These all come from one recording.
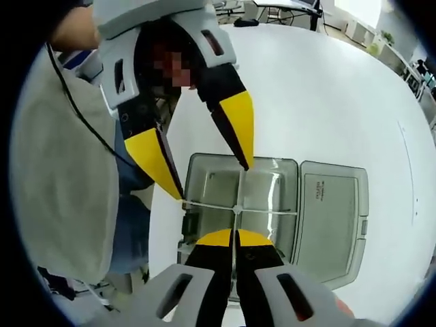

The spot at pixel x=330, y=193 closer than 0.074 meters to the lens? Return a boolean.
false
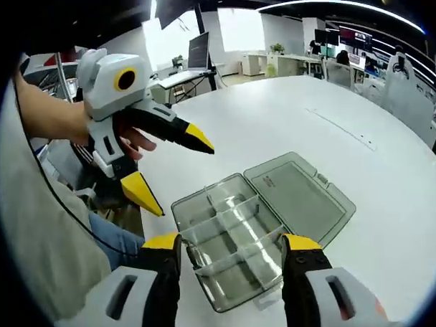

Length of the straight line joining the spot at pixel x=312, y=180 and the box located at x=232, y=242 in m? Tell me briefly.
Roughly 0.169 meters.
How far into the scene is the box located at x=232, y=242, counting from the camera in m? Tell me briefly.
Looks like 0.196 meters.
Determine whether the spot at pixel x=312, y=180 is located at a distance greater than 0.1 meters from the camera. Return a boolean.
true
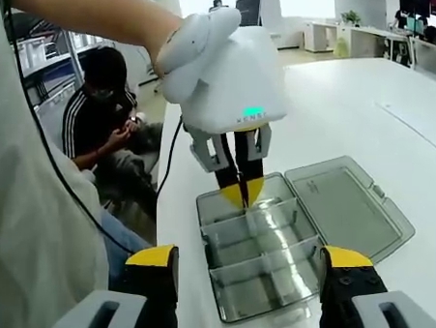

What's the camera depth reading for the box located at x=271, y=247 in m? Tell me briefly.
Roughly 0.230 meters.
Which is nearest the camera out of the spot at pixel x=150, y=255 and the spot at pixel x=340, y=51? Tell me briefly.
The spot at pixel x=150, y=255, it seems.
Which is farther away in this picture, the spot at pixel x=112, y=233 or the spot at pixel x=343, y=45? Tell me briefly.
The spot at pixel x=343, y=45 lies farther out.
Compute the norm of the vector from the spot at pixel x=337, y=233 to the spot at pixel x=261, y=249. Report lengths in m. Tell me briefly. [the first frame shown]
That's roughly 0.142 meters.
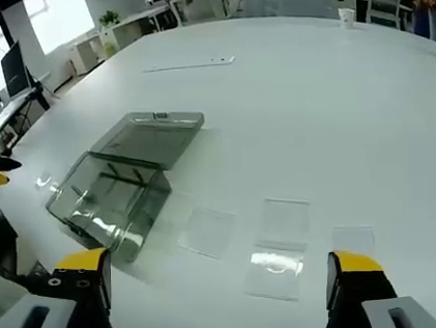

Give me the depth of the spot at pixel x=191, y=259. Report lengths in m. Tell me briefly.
Around 0.211 meters.
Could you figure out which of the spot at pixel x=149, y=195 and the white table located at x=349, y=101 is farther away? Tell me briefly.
The more distant is the white table located at x=349, y=101.
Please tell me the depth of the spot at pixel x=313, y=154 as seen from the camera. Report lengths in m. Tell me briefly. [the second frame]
The camera is 0.289 meters from the spot at pixel x=313, y=154.
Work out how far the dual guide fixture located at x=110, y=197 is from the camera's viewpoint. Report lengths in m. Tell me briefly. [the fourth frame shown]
About 0.292 meters from the camera.
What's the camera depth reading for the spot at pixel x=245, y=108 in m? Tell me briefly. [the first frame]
I'd estimate 0.084 meters.
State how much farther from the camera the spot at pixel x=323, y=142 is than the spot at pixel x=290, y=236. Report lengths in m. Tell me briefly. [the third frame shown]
Around 0.121 meters deeper.
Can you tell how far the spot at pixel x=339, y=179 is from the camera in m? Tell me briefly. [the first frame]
0.147 meters from the camera.
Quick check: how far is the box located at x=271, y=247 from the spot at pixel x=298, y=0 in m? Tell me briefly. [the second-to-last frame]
It comes to 5.100 meters.
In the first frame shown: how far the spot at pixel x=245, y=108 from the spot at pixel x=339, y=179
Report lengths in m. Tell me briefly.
About 0.158 meters, straight-line.
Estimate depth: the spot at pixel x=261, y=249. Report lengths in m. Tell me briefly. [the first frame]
It's roughly 0.075 meters from the lens.
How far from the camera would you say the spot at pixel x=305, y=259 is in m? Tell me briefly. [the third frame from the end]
Estimated at 0.063 meters.
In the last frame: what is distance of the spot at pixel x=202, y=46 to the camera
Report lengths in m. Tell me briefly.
0.683 meters.
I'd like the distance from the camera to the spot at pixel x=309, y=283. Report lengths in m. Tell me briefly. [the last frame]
About 0.168 meters from the camera.
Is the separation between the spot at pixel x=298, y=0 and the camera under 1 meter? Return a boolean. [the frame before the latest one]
false
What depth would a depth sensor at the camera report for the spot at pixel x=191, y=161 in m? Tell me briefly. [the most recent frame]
About 0.308 meters from the camera.
